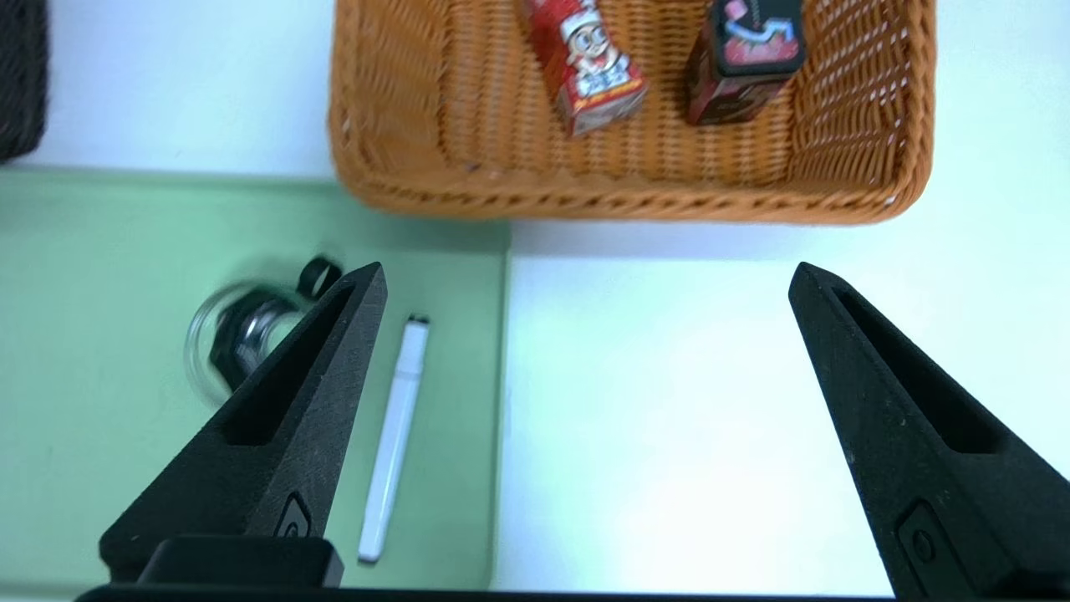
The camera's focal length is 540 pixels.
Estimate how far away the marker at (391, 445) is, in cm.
32.2
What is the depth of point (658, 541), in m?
0.34
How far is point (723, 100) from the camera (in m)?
0.30
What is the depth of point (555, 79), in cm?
32.4
